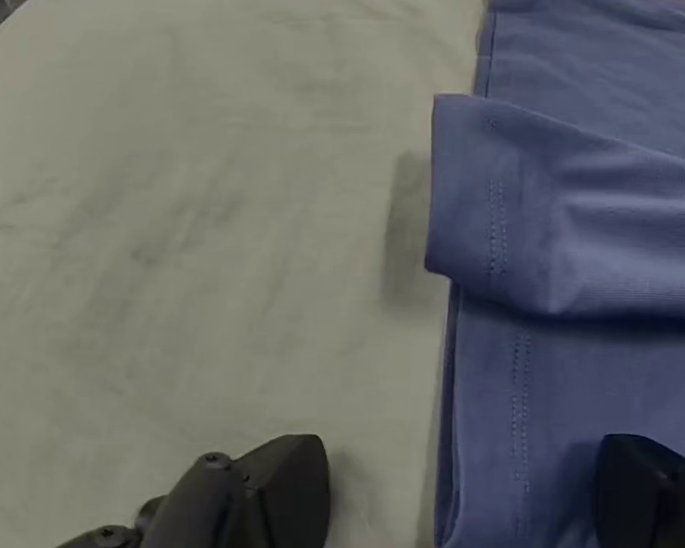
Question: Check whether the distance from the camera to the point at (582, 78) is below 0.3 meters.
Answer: yes

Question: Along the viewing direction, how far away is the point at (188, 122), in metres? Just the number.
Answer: 0.194

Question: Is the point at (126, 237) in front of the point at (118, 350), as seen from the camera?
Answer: no

